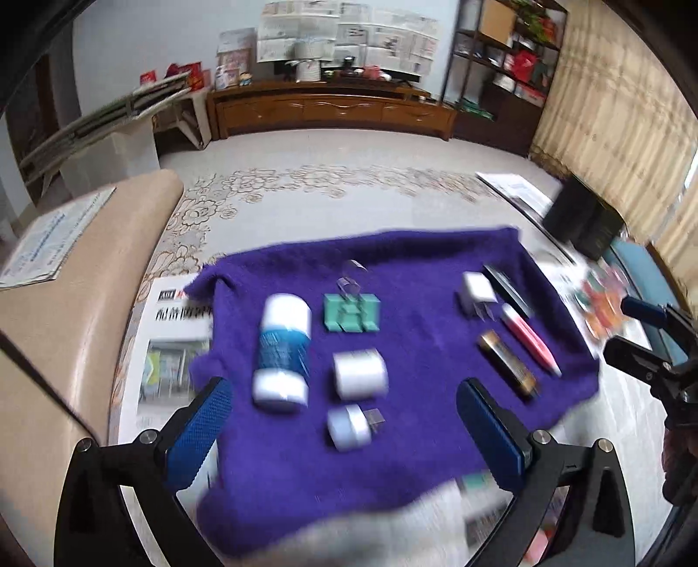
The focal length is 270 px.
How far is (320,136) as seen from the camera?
153.3 centimetres

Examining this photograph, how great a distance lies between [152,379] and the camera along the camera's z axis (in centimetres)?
17.9

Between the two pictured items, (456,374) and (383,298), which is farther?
(383,298)

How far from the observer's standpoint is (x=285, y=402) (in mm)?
158

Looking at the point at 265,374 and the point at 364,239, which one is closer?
the point at 265,374

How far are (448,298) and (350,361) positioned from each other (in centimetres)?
12.8

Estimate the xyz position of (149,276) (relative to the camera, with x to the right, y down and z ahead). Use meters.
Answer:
(-0.219, -0.030, 0.244)

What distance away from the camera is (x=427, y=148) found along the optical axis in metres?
1.584

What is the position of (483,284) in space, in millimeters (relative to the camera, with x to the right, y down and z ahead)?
(131, -18, 229)

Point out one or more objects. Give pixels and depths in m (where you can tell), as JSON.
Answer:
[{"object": "white charger plug", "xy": [477, 294], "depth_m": 0.222}, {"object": "small white adapter", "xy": [351, 427], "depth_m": 0.153}, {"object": "purple cloth", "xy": [427, 349], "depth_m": 0.213}, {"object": "beige cushioned bench", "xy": [65, 305]}, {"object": "gold-black battery", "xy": [508, 363], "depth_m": 0.198}, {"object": "pink pen", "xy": [530, 339], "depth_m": 0.213}]

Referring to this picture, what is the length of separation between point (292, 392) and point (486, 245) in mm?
261

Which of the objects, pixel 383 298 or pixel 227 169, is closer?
pixel 383 298

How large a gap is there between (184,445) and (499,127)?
2763 millimetres

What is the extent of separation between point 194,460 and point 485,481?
0.646 ft

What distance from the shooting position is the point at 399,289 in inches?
9.78

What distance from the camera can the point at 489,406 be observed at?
3.14 inches

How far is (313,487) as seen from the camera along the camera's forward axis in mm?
132

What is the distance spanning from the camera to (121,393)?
6.53 inches
